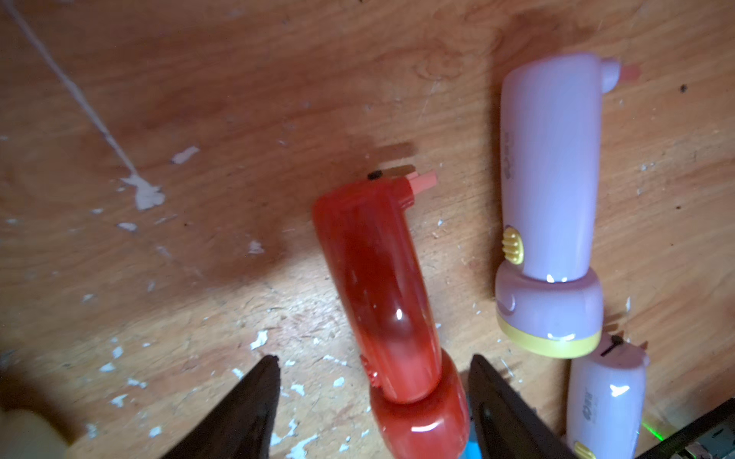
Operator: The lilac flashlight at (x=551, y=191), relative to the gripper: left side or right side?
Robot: right
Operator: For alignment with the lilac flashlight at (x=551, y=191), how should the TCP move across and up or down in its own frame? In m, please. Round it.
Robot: right: 0.08 m, up: 0.05 m
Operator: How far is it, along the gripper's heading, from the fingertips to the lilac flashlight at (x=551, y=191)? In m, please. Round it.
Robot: 0.04 m
